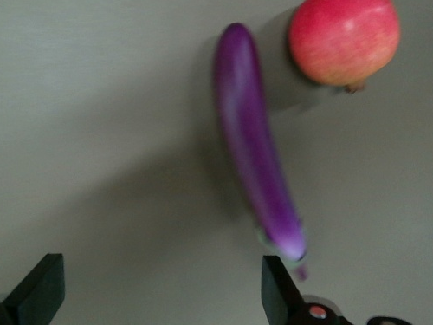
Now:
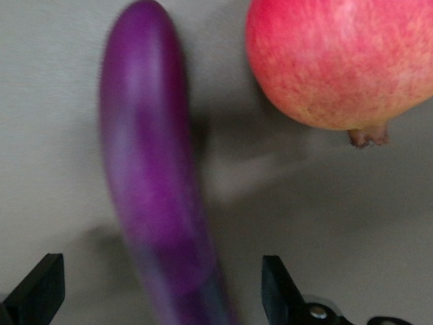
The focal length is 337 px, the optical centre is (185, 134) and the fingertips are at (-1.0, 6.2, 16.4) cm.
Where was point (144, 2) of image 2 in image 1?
[237, 25]
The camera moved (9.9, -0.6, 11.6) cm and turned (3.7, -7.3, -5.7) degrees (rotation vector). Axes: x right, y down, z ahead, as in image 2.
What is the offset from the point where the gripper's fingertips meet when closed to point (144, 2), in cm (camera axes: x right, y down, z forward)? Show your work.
Match in image 1: (237, 25)
Lens distortion: small
Corrected for the turn = (237, 25) rotated by (-3.7, 7.3, 5.7) degrees = (290, 54)
Parallax in x = 290 - 144 = 146 px
Pixels from centre = 290 - 185 = 105 px
Depth = (focal length × move right - pixels from centre × move ahead) / parallax = (337 × 9.9 - 105 × 11.6) / 146 = (3336.3 - 1218) / 146 = 2118.3 / 146 = 14.5 cm
Right of the camera = (x - centre x) × depth / focal length = (144 - 185) × 14.5 / 337 = -1.8 cm
Down from the camera = (y - centre y) × depth / focal length = (2 - 134) × 14.5 / 337 = -5.7 cm
From the fingertips = (right, down, depth) - fingertips = (-1.8, -5.7, 14.5) - (-1.0, 6.2, 16.4) = (-0.8, -11.9, -1.9) cm
Between the fingers? no
